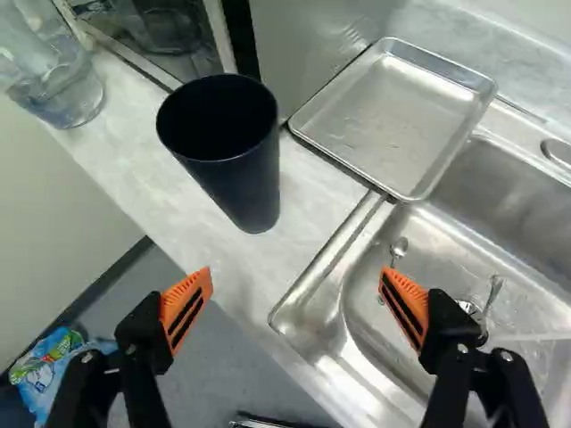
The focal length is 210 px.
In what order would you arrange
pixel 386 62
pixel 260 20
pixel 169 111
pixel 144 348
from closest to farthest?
pixel 144 348 → pixel 169 111 → pixel 260 20 → pixel 386 62

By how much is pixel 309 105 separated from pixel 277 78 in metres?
0.100

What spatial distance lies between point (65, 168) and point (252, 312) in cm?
80.0

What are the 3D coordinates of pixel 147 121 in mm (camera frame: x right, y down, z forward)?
(-257, -176, 364)

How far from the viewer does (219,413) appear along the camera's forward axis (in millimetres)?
843

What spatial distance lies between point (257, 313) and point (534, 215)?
508 millimetres

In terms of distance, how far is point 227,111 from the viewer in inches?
7.49

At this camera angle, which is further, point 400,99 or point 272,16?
point 400,99

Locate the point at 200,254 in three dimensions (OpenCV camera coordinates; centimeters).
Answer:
(-12.5, 4.3, 27.9)

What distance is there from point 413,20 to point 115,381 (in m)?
0.627

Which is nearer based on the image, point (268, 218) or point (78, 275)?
point (268, 218)

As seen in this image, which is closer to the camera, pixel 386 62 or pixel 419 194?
pixel 419 194

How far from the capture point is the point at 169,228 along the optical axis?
293 mm

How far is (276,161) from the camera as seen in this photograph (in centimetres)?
18.3

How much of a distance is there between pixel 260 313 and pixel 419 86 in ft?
1.556

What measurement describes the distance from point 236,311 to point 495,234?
21.03 inches

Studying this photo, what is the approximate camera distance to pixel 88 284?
38.46 inches

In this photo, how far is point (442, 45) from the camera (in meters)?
0.386

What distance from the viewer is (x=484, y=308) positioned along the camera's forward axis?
1.421 feet

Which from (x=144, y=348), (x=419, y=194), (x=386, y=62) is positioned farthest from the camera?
(x=386, y=62)

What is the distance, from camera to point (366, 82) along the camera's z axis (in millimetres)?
395

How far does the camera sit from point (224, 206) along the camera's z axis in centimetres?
20.9

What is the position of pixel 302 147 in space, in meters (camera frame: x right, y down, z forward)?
(0.012, -0.121, 0.340)
